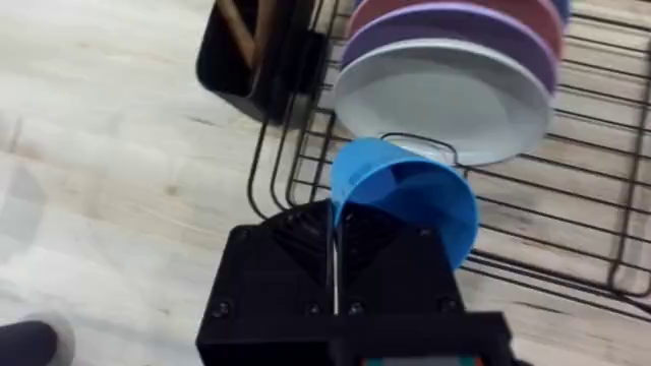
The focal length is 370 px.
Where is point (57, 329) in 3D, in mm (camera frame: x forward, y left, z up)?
(405, 297, -166)

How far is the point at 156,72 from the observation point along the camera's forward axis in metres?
0.436

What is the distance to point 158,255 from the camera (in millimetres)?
408

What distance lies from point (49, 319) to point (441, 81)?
0.474m

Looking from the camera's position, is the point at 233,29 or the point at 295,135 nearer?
the point at 233,29

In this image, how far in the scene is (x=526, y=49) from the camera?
25.6 cm

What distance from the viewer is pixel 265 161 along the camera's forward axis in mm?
414

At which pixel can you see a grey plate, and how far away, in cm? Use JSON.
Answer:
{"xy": [447, 97], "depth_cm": 31.8}

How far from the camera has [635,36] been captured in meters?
0.405

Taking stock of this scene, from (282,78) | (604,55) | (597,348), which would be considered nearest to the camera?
(282,78)

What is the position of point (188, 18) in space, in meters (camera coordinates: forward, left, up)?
(0.442, 0.168, 0.189)

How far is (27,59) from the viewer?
1.471ft

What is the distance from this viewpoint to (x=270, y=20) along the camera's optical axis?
30.1cm

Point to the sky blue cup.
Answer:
(408, 198)

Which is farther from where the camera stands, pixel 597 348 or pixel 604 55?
pixel 604 55

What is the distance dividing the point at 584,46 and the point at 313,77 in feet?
0.980

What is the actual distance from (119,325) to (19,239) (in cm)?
15.4

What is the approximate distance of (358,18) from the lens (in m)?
0.302

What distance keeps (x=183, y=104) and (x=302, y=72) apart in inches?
5.88
